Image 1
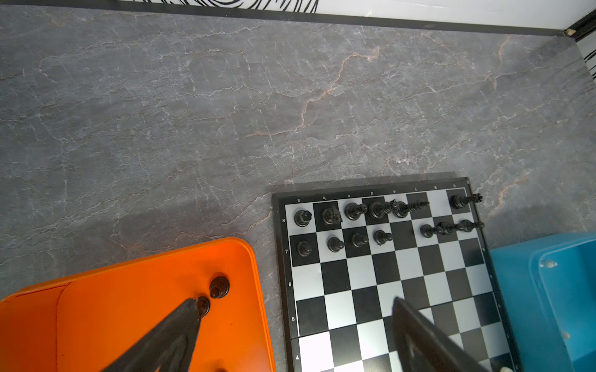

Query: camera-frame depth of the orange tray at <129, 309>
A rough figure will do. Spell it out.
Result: twenty centimetres
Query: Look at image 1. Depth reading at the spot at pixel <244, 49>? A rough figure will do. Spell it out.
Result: twenty-nine centimetres
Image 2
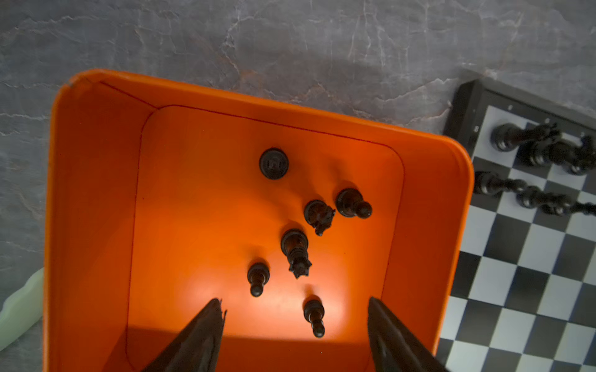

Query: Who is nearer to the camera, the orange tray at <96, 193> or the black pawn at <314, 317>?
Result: the orange tray
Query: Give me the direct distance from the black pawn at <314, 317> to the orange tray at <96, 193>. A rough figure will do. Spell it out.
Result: fifteen centimetres
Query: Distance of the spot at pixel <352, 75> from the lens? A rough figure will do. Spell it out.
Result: fifteen centimetres
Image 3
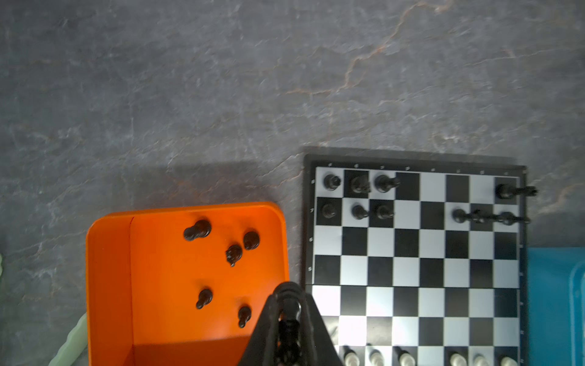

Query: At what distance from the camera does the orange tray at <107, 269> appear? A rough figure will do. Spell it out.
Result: twenty-one centimetres
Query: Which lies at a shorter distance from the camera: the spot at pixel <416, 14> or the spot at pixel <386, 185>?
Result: the spot at pixel <386, 185>
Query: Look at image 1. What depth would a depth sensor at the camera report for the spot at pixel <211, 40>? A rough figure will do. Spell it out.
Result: twenty-nine centimetres
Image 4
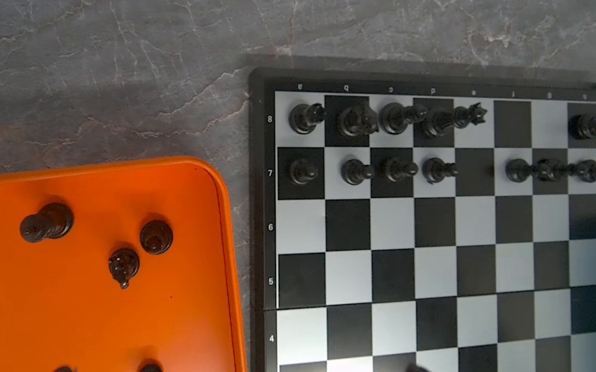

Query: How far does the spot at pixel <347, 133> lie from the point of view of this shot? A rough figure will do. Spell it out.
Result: twenty-five centimetres
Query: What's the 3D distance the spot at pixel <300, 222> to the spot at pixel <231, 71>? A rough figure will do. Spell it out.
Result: ten centimetres
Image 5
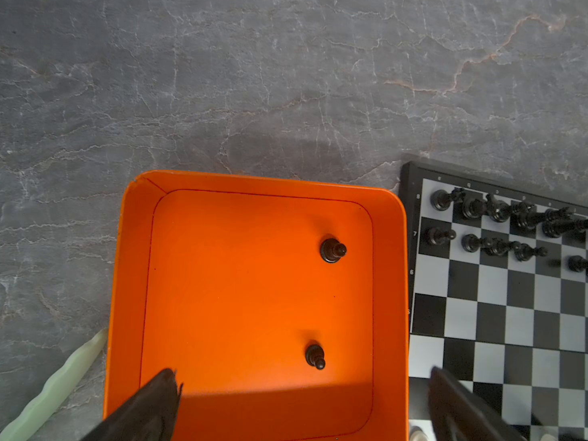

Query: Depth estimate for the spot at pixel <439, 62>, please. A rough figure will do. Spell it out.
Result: twenty-eight centimetres
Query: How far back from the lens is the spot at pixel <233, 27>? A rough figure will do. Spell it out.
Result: twenty-five centimetres
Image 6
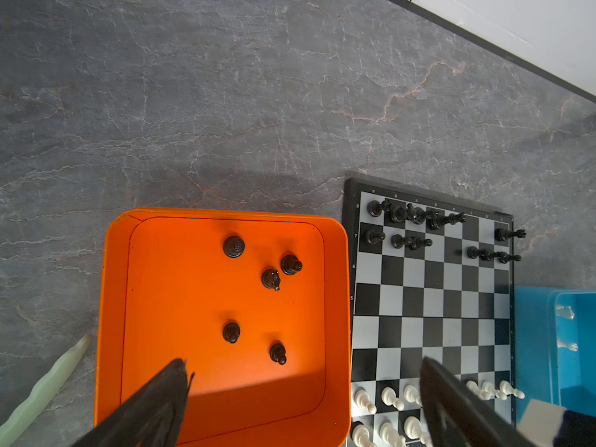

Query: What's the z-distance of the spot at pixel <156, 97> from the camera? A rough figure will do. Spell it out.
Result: twenty-four centimetres
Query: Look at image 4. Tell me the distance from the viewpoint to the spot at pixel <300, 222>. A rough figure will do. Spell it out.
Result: twenty-four centimetres
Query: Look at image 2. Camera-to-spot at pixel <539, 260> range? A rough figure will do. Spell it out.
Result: sixteen centimetres
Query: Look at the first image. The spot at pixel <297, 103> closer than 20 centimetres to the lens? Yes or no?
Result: no
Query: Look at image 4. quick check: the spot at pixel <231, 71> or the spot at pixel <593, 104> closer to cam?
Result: the spot at pixel <231, 71>
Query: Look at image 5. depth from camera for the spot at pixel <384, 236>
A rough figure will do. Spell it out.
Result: twenty-two centimetres
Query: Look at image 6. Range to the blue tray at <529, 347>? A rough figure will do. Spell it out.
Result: thirty-three centimetres
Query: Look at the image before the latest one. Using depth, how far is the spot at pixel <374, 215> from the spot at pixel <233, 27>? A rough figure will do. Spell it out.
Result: twenty centimetres
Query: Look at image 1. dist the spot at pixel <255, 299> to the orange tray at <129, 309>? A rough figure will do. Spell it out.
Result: twelve centimetres
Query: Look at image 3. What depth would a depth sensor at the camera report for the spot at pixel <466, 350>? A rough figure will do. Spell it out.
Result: twenty-four centimetres
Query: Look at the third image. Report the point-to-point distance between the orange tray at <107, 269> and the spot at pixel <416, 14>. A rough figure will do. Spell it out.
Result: forty-six centimetres
